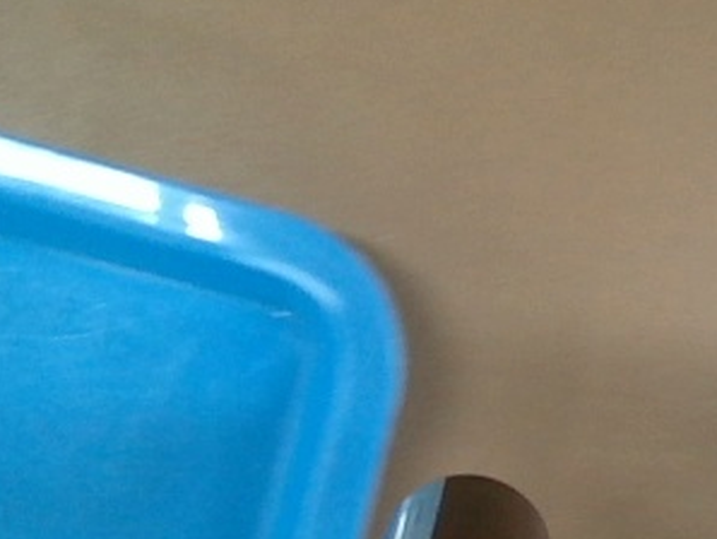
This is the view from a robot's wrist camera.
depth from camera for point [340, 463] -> 22.3 cm
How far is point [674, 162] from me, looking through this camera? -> 25.3 cm
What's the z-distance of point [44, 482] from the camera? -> 25.6 cm
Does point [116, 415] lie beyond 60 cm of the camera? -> No
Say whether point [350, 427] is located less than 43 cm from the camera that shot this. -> Yes
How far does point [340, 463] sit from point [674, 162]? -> 12.3 cm
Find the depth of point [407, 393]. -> 25.4 cm
